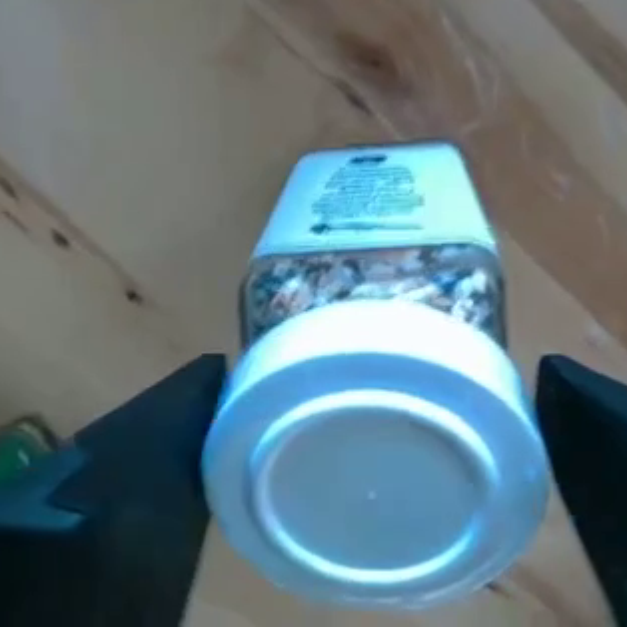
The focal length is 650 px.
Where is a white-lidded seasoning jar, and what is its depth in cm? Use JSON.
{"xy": [378, 464], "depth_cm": 7.9}
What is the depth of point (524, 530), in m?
0.083
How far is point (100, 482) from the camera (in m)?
0.064
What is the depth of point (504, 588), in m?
0.242
